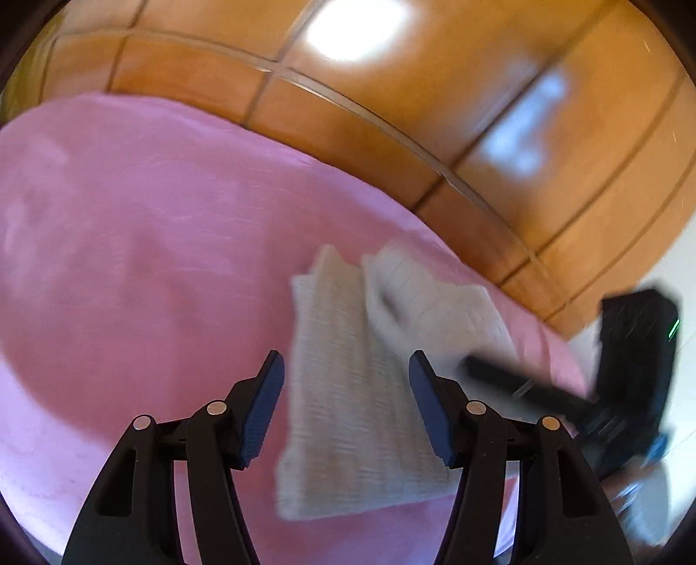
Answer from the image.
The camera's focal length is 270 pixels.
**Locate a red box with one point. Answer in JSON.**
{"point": null}

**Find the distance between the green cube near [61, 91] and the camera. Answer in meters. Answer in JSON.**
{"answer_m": null}

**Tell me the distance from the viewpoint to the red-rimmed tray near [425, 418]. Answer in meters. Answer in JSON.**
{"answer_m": null}

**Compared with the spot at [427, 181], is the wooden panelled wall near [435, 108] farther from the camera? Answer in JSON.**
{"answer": false}

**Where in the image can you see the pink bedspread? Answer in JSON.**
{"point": [130, 260]}

